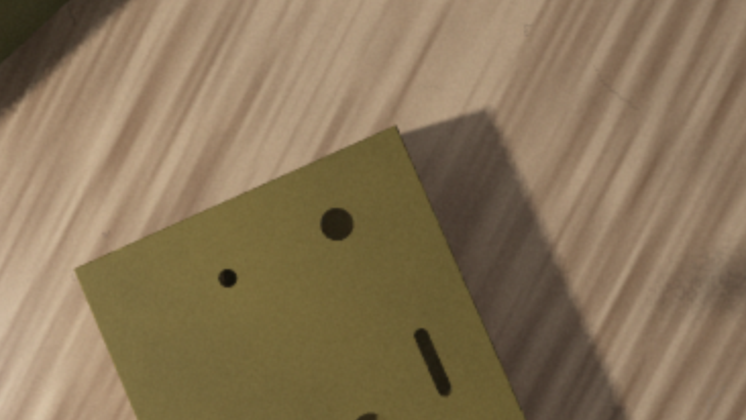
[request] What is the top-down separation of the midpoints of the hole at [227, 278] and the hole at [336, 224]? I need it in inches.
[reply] 1.4 inches.
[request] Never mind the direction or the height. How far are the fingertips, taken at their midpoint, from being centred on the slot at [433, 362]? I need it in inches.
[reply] 1.4 inches.
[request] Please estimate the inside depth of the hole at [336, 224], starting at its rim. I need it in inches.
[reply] 0.3 inches.
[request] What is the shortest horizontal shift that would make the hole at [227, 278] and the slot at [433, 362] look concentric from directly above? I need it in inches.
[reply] 2.5 inches.
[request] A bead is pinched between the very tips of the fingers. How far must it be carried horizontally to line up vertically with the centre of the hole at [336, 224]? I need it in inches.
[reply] 1.9 inches.
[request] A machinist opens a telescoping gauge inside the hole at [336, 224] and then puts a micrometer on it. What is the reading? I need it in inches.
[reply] 0.4 inches.
